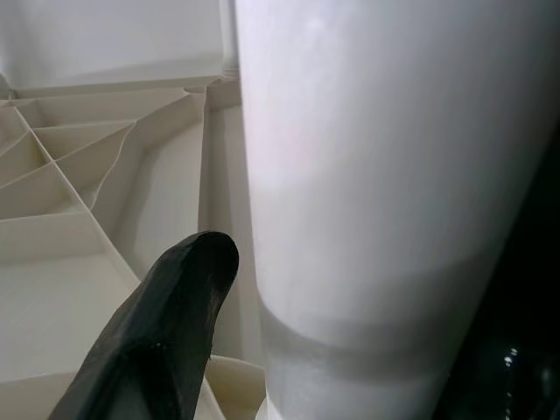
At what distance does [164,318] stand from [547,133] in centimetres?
7.0

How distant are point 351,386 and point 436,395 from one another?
0.016 metres

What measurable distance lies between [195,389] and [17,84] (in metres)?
0.647

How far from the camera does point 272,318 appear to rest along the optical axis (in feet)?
0.239

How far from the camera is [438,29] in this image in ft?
0.157

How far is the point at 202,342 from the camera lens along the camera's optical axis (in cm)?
7.0

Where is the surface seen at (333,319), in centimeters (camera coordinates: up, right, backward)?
(-1.9, 0.9, -6.0)

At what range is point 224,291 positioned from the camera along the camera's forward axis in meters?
0.084

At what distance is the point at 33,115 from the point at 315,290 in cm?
57.4

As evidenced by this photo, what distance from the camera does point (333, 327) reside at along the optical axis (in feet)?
0.198

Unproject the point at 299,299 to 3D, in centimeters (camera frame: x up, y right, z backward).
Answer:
(-1.7, 0.3, -6.4)

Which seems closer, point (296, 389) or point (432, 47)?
point (432, 47)

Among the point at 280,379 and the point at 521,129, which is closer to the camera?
the point at 521,129

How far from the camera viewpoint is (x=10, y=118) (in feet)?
1.532

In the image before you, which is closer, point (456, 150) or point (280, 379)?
point (456, 150)

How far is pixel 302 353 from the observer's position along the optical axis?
0.067 metres

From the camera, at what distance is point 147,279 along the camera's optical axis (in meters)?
0.070

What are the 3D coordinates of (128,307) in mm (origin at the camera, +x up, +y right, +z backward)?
(-18, -27, -64)

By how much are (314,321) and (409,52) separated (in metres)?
0.046

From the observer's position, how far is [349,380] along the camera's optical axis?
0.208 ft

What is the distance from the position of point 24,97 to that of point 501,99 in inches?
26.50
